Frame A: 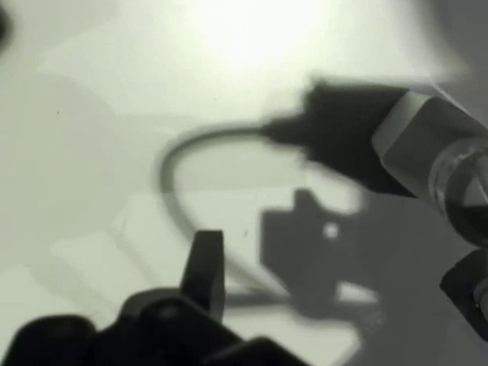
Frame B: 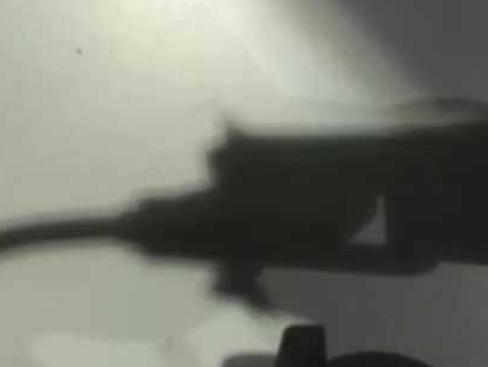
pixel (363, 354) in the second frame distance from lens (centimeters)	20.8
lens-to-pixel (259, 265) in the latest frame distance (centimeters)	20.8
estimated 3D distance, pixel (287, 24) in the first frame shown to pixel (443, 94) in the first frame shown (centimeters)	8.2
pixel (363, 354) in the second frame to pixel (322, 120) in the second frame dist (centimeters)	5.7
